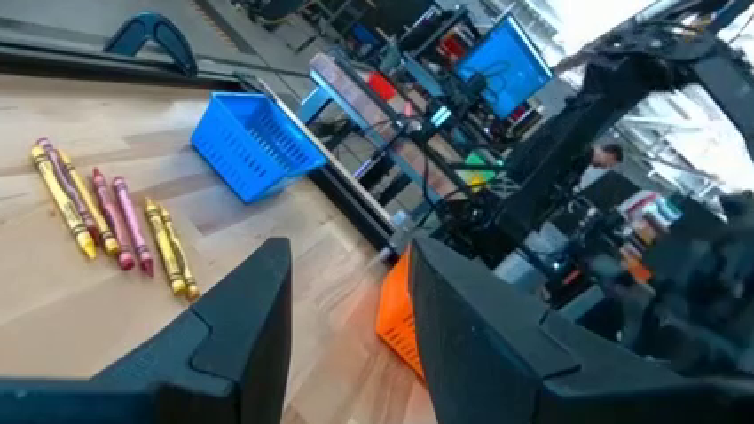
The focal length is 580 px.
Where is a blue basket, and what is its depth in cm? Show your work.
Position in the image: (249, 139)
Opposite edges: (211, 99), (288, 183)
Size in pixels = sqrt((288 - 211)**2 + (183 - 99)**2) = 114 px
Physical size ~ 10.9 cm
Distance = focal length * physical size / size in pixels = 580 * 10.9 / 114 = 55.5 cm
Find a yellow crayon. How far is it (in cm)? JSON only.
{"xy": [43, 162], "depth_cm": 37.6}
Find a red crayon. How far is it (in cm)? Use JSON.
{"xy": [107, 199], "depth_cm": 39.7}
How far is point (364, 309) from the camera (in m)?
0.593
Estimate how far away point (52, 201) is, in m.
0.363
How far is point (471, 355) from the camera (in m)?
0.077
